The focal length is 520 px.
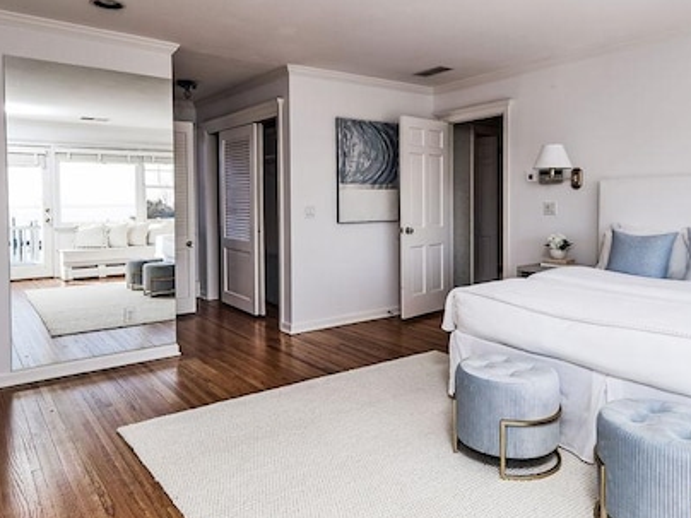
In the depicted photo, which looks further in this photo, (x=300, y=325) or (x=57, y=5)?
(x=300, y=325)

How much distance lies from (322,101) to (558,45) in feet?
7.07

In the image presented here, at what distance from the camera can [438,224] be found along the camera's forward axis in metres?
5.66

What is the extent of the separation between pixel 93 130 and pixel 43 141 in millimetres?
387

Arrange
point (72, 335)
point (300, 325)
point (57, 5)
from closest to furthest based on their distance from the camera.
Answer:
point (57, 5)
point (72, 335)
point (300, 325)

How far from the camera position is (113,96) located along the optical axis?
4.04 meters

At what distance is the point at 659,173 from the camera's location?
3.86m

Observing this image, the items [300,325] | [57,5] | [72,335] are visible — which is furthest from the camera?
[300,325]

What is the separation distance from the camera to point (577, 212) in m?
4.45

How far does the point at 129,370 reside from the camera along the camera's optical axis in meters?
4.05

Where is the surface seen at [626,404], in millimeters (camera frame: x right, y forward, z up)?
(1116, 2096, -569)

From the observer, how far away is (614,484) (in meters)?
1.92

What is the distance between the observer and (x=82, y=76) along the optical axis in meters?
3.83

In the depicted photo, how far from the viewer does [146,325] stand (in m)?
4.33

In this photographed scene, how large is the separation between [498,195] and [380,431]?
4.52 m

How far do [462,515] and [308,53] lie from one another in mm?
3623

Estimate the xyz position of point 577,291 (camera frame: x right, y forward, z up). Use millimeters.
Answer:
(1317, 2958, -177)

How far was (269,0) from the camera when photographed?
125 inches

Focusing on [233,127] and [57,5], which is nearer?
[57,5]

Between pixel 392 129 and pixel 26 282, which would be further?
pixel 392 129

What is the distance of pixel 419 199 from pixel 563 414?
123 inches

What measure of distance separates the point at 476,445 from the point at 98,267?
3104 mm

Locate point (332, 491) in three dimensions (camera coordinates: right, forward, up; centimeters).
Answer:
(-5, 233, -99)
